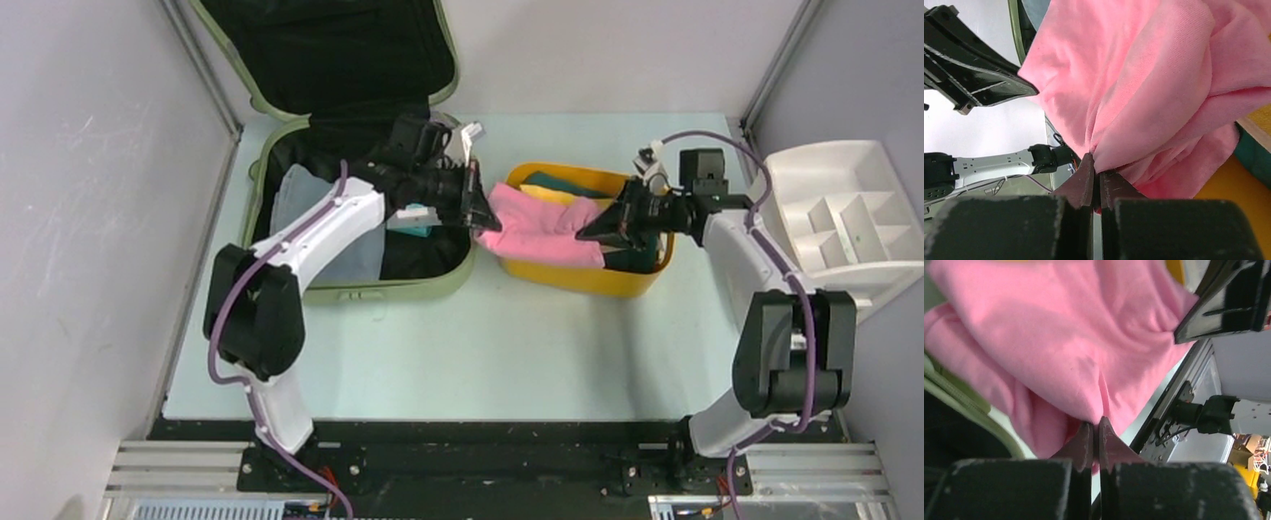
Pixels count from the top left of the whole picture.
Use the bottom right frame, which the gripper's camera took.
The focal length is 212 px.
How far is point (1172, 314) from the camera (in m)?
0.206
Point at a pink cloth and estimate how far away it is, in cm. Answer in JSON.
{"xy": [1059, 342], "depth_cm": 14.5}
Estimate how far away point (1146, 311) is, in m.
0.198
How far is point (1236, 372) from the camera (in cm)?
75.1
